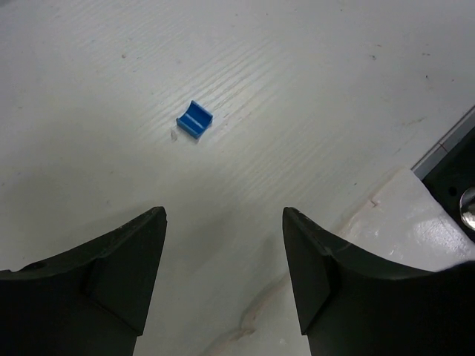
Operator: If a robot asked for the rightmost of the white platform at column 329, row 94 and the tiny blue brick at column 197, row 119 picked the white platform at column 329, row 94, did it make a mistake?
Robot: no
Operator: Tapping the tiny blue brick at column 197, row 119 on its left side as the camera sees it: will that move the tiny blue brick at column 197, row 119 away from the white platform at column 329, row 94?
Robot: no
